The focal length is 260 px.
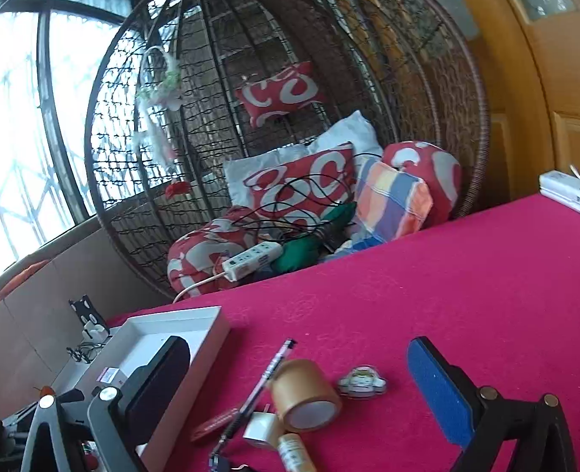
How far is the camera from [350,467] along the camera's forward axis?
124 millimetres

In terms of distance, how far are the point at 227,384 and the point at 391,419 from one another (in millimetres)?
173

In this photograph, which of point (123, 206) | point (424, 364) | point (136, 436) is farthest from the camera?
point (123, 206)

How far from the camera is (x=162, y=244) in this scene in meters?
0.621

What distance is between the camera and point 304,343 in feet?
0.868

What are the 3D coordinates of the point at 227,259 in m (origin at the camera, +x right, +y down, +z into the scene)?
(-0.124, 0.046, 0.508)

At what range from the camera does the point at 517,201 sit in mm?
331

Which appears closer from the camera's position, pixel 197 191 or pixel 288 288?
pixel 288 288

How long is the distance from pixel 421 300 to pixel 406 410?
0.428 ft

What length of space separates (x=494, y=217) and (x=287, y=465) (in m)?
0.435

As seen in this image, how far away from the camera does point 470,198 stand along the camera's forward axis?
0.359 m

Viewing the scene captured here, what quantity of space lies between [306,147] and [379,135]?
0.847 ft

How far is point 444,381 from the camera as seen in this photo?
66mm

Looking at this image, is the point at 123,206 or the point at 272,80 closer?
the point at 123,206

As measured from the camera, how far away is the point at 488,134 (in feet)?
1.083

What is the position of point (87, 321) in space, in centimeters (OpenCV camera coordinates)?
(-43.8, 16.9, 40.9)

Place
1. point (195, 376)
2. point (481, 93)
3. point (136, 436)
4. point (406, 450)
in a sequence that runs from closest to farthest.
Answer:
1. point (136, 436)
2. point (406, 450)
3. point (195, 376)
4. point (481, 93)

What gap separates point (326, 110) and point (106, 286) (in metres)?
0.892

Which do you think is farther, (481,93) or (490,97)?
(490,97)

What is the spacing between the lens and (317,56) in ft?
2.528

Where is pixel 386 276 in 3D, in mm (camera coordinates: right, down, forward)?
(124, 51, 314)

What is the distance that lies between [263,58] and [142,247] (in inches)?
29.83

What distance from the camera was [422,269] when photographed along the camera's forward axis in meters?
0.299
